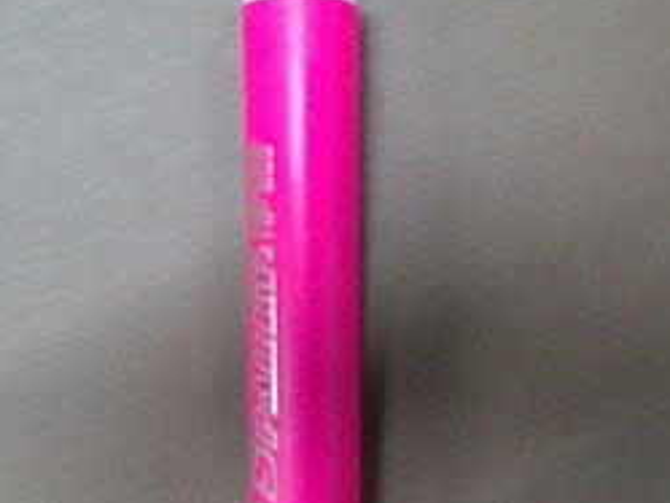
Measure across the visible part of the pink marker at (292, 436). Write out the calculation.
Real size ≈ 1.4 cm
Opposite edges: (252, 437), (360, 436)
Size in the image = √((360 - 252)² + (437 - 436)²) = 108 px
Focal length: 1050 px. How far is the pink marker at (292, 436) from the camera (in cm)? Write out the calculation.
Depth = focal length · real size / size in the image = 1050 · 1.4 / 108 = 13.6 cm
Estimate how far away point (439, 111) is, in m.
0.14
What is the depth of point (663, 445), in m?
0.15
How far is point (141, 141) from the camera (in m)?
0.14
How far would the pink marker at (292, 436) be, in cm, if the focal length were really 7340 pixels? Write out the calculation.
Depth = focal length · real size / size in the image = 7340 · 1.4 / 108 = 95.1 cm
